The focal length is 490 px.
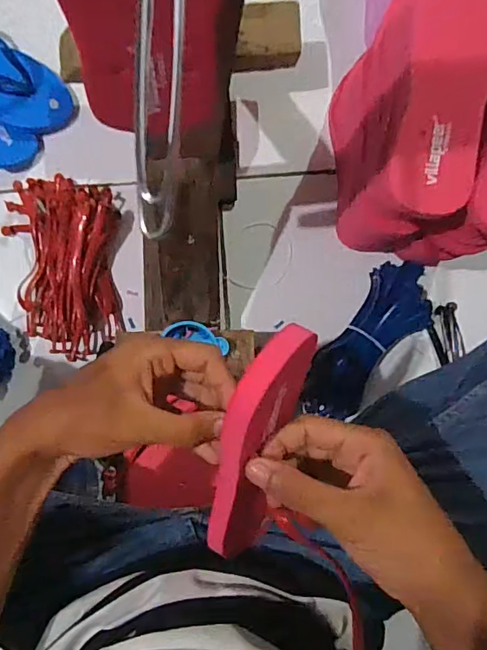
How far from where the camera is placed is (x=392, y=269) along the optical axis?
0.664 m

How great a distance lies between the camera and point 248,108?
68.0 centimetres

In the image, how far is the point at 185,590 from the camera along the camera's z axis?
13.87 inches

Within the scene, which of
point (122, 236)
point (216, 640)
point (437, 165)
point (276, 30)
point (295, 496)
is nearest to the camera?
point (295, 496)

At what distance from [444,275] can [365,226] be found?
0.196 metres

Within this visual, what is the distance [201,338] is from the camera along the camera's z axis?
57.5 centimetres

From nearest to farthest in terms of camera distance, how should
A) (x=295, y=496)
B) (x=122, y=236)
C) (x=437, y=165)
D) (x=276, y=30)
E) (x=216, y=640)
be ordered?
(x=295, y=496)
(x=216, y=640)
(x=437, y=165)
(x=276, y=30)
(x=122, y=236)

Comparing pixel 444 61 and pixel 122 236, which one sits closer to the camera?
pixel 444 61

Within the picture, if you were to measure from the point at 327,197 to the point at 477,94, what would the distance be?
0.229 metres

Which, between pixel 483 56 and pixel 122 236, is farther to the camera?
pixel 122 236

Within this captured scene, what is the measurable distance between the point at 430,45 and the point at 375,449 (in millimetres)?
373

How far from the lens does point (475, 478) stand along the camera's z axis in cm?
39.3

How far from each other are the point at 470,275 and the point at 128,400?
566mm

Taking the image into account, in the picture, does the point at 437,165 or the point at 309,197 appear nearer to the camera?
the point at 437,165

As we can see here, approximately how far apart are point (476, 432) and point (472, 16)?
359mm

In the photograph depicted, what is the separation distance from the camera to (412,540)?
10.51 inches

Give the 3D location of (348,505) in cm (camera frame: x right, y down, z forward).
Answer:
(5.5, 9.8, 27.0)

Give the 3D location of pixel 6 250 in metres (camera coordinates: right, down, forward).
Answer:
(-0.315, -0.098, 0.625)

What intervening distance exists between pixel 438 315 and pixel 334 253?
0.533 feet

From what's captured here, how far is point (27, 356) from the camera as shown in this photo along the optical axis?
63.0cm

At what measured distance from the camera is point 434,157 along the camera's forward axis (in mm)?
471

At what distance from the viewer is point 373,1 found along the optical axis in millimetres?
662

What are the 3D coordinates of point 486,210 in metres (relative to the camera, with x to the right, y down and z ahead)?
(0.209, -0.098, 0.472)
